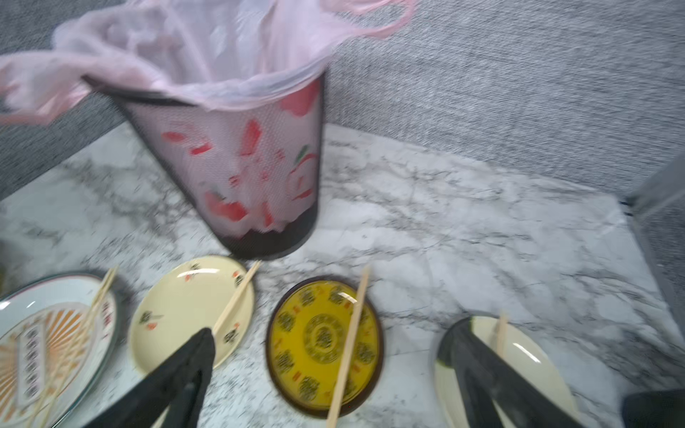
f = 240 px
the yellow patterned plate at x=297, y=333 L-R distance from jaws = left 52 mm
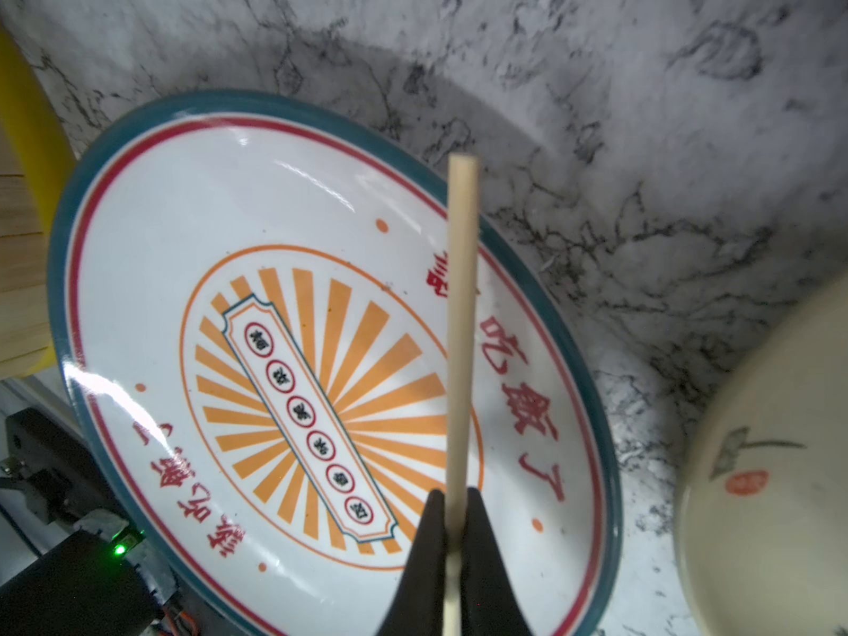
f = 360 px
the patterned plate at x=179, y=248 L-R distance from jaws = left 90 mm
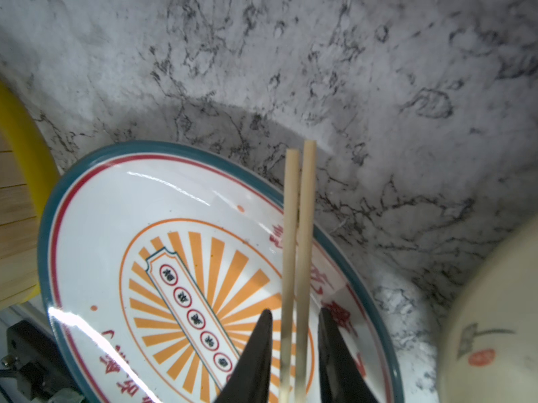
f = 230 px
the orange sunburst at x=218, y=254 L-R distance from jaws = left 39 mm
